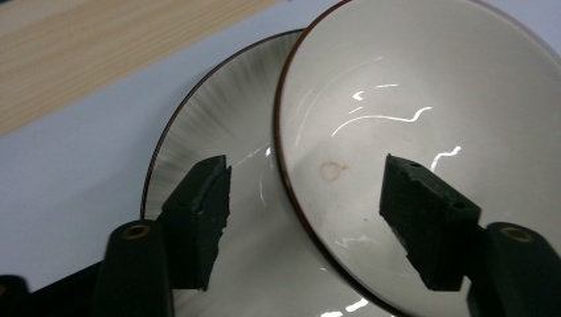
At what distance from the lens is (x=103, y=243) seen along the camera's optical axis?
136mm

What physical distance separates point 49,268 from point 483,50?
0.210 meters

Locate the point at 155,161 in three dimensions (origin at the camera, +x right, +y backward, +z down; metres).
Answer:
(-0.051, -0.117, 0.001)

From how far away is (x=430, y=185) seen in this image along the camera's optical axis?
79mm

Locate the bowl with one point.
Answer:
(422, 119)

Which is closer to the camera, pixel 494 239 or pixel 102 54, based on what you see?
pixel 494 239

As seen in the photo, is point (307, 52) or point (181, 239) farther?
point (307, 52)

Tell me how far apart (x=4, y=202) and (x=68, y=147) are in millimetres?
36

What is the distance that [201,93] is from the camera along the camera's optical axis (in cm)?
12.8

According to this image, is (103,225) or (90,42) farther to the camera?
(90,42)

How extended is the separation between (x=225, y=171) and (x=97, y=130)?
9.8 cm

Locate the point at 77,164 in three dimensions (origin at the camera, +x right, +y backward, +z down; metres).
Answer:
(-0.102, -0.143, 0.003)

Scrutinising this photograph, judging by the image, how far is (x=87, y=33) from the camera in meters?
0.183

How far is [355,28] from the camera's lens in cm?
10.6

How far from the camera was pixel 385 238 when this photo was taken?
0.484 ft

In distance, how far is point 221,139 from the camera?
5.54 inches

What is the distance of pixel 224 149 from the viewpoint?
143 mm

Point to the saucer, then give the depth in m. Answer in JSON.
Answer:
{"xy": [218, 112], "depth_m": 0.137}

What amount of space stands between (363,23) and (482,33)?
0.047 m
